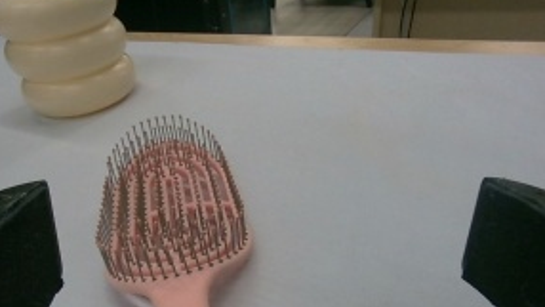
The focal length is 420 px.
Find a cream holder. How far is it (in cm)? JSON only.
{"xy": [52, 12], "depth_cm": 30.5}
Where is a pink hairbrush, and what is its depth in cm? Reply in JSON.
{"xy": [174, 237], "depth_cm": 19.6}
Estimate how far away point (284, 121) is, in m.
0.30
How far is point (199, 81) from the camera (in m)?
0.39
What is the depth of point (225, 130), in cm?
30.2
